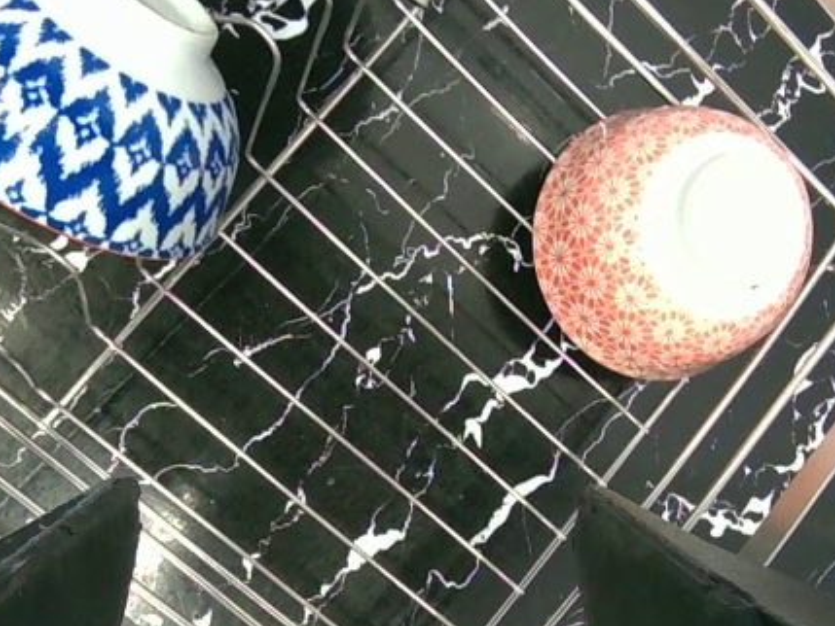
Question: Where should a robot be, left or right of the blue-white bowl @ x=49, y=70, to push it away from the side edge of the picture it's nearest?
Answer: Left.

Question: Which side border of the image, right or left, has less space between it and the blue-white bowl @ x=49, y=70?
Answer: Left.

